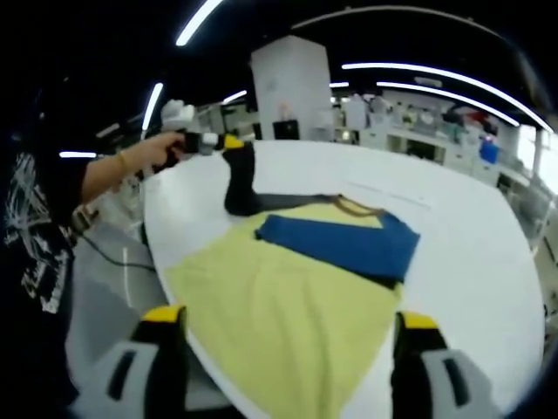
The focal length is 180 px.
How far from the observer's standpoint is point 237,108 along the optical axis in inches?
196.33

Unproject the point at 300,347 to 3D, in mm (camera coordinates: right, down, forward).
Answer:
(16, 142, 180)

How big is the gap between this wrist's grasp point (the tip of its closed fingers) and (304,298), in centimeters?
12.1

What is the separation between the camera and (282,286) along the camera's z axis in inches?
10.28

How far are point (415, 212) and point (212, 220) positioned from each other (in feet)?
1.732

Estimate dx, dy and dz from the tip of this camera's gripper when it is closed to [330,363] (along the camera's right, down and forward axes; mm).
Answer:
(37, 96, 29)

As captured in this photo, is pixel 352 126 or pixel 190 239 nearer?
pixel 190 239

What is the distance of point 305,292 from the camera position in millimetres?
247

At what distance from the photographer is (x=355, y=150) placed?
95.4 cm

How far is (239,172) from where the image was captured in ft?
1.269

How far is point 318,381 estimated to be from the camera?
141 mm

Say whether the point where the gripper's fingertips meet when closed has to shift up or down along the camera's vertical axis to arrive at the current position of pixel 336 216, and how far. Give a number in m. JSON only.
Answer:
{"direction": "up", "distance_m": 0.076}

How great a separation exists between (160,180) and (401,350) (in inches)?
55.67

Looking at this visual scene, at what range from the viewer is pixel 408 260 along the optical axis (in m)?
0.250

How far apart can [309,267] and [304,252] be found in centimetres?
3.5

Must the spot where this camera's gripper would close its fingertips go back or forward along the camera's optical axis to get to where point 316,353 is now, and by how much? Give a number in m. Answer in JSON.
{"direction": "forward", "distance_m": 0.043}

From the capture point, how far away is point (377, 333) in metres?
0.176

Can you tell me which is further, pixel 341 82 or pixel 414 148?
pixel 341 82

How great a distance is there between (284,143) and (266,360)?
4.606ft

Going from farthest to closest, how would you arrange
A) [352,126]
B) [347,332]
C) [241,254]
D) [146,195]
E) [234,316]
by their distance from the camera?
[352,126]
[146,195]
[241,254]
[234,316]
[347,332]

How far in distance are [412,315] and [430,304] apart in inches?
7.19

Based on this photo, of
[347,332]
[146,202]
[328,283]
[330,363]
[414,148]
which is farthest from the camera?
[414,148]

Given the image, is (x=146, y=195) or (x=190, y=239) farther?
(x=146, y=195)

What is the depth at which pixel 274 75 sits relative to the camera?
2345 mm

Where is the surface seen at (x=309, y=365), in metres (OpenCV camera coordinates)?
(0.026, 0.154, 0.160)

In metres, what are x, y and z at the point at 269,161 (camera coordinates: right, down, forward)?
(-0.084, -0.332, 0.890)

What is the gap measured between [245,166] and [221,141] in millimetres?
78
